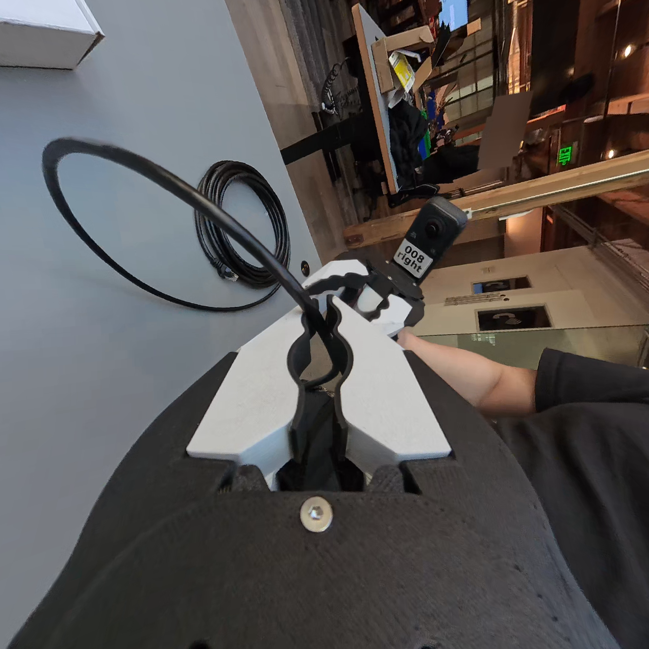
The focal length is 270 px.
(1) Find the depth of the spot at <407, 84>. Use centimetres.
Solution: Its depth is about 131.7 cm.
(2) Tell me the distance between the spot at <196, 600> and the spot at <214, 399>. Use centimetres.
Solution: It's about 4.4 cm.
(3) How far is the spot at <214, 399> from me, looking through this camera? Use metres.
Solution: Maybe 0.078 m.
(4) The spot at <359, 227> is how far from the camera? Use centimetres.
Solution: I'd say 265.3 cm.
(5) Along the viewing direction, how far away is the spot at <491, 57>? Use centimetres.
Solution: Its depth is about 490.8 cm.
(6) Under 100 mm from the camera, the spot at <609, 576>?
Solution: Nope.
